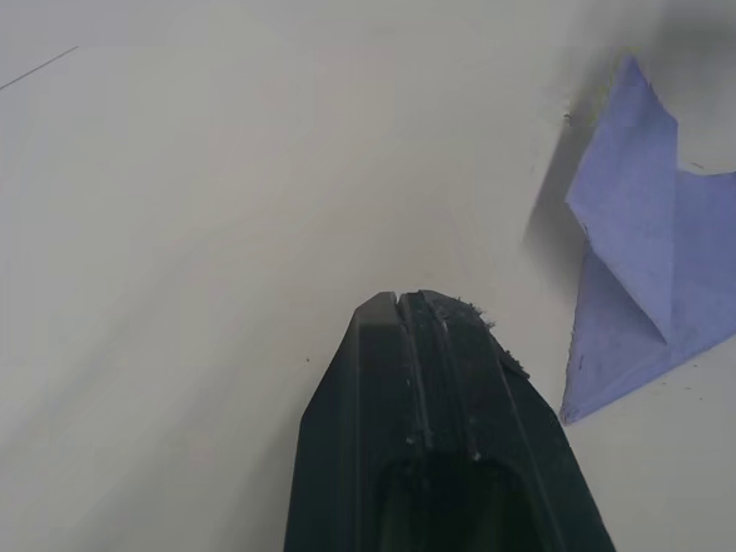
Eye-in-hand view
Quick one: depth of the spot at (487, 393)? Report lengths in centimetres. Answer in a sentence. Along the camera's viewing axis, the spot at (487, 393) is 6.3 cm out.
Estimate the camera's range to the spot at (707, 203). Report lengths in centimetres. Answer in a sentence. Along the camera's viewing axis, the spot at (707, 203) is 21.0 cm out.
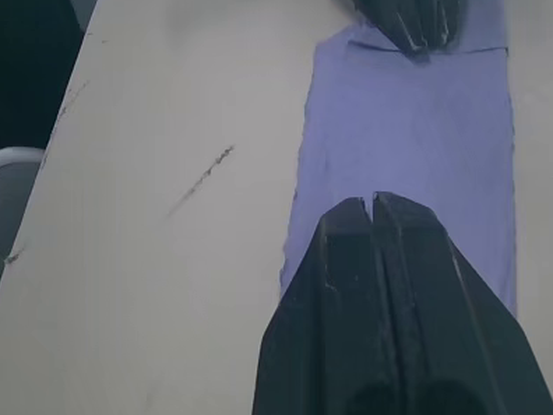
Quick one: depth of the spot at (150, 337)? Report lengths in centimetres. Answer in a sentence. Along the camera's viewing axis, the spot at (150, 337) is 10.1 cm out.
Estimate the camera's range to the spot at (372, 172). Report lengths in centimetres. Answer in a sentence. Along the camera's viewing axis, the spot at (372, 172) is 10.5 cm out.
